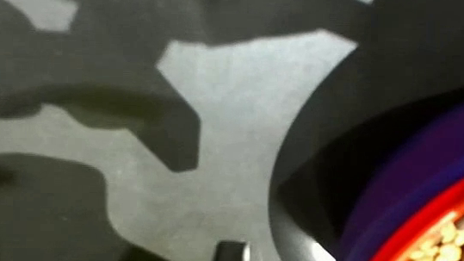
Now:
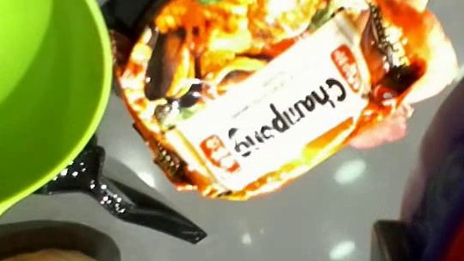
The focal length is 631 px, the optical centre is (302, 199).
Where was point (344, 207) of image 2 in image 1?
out of view
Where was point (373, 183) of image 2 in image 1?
out of view
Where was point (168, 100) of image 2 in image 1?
out of view
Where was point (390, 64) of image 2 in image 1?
out of view
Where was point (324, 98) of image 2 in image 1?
out of view
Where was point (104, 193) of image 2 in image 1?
out of view
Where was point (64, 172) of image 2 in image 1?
out of view
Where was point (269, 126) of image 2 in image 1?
out of view
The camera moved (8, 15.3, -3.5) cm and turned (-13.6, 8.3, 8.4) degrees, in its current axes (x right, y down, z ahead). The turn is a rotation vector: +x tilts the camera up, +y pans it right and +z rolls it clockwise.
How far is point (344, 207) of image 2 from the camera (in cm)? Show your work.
Same point in image 1: out of view, so can't triangulate
Depth by eye: about 64.4 cm
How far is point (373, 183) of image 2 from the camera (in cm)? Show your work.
Same point in image 1: out of view, so can't triangulate
Depth by eye: about 63.1 cm
